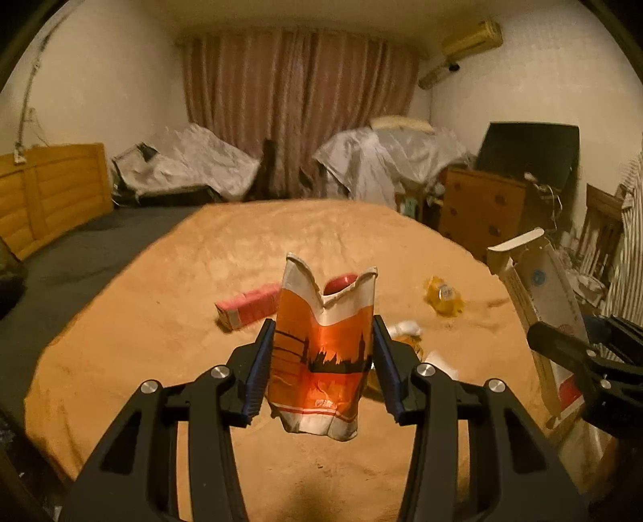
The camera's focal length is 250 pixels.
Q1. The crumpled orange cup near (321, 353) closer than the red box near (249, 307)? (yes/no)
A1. yes

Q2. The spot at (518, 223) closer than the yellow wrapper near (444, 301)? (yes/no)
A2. no

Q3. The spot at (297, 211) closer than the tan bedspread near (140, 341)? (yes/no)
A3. no

